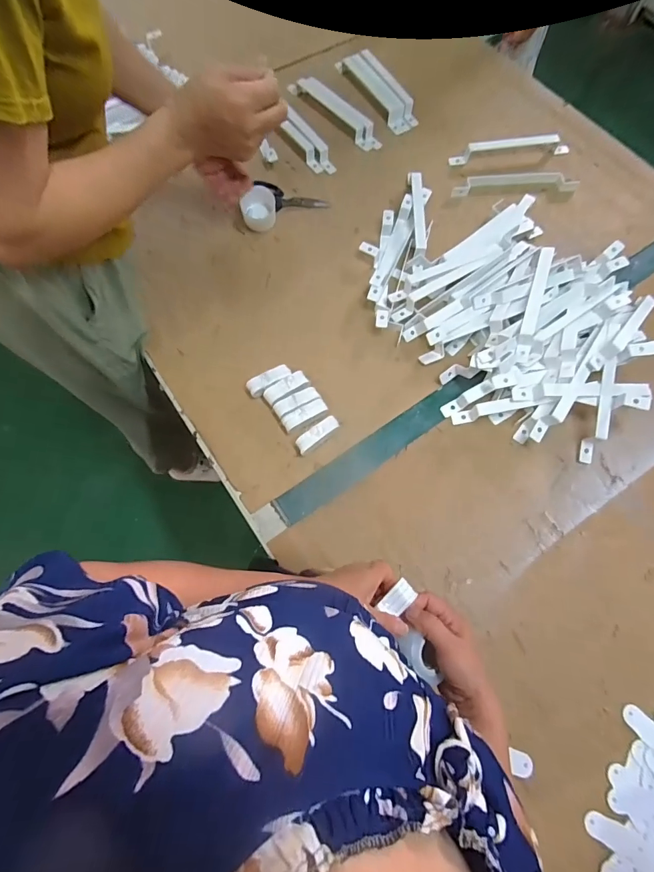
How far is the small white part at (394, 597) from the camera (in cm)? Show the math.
Edge pixels: (407, 581), (379, 611)
Physical size ≈ 4.4 cm
Size in the image = √((407 − 379)² + (611 − 581)²) = 41 px
Focal length ≈ 410 px
Depth = focal length × physical size / size in the image = 410 × 4.4 / 41 = 44.0 cm
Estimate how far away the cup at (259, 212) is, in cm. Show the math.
Edge pixels: (257, 185), (257, 233)
Physical size ≈ 9.3 cm
Size in the image = 233 − 185 = 48 px
Depth = focal length × physical size / size in the image = 410 × 9.3 / 48 = 79.4 cm
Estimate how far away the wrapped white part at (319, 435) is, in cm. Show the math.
Edge pixels: (296, 448), (337, 420)
Physical size ≈ 8.0 cm
Size in the image = √((337 − 296)² + (448 − 420)²) = 50 px
Depth = focal length × physical size / size in the image = 410 × 8.0 / 50 = 65.6 cm
